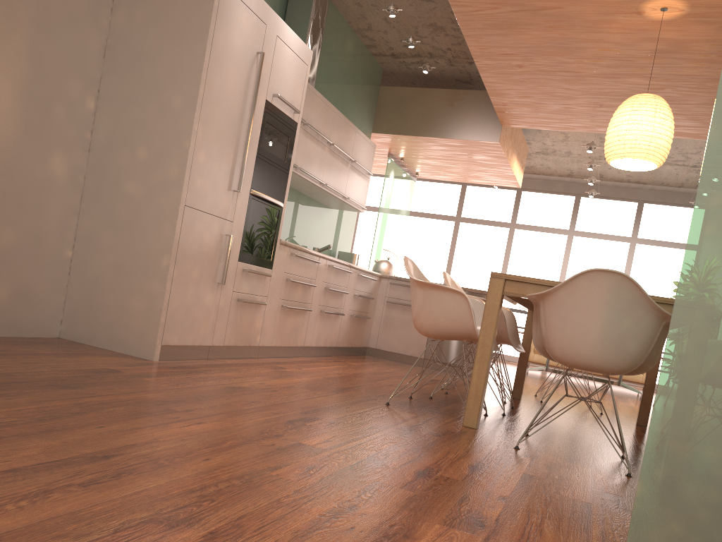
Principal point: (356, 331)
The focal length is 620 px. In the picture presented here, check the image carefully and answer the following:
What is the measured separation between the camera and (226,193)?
388cm

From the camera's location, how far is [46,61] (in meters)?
3.37

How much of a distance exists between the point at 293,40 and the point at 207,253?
1654mm

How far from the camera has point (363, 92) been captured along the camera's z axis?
7.16m

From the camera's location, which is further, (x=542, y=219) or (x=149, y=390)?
(x=542, y=219)

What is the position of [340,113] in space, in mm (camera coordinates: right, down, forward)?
(-152, -2043, 5851)

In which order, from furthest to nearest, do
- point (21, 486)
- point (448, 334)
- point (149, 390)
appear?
point (448, 334)
point (149, 390)
point (21, 486)

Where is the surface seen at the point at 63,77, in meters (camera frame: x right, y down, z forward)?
(-1.64, -1.42, 3.48)

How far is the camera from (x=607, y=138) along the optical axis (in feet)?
13.5

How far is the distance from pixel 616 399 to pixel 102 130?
19.4 ft

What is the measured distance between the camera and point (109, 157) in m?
3.68

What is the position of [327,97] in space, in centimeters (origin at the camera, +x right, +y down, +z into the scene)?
(-30, -239, 638)

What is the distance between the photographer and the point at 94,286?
3698 mm

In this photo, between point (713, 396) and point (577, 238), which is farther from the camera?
point (577, 238)

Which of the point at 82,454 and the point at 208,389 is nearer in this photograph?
the point at 82,454

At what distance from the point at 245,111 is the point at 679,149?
6.98m

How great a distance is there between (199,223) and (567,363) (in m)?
2.21

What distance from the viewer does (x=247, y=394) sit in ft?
9.83

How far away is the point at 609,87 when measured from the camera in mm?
5470

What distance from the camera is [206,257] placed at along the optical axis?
150 inches

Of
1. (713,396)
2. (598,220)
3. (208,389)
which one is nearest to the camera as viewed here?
(713,396)

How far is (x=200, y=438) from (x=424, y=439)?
1.05 metres

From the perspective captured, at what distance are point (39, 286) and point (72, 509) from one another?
8.82ft
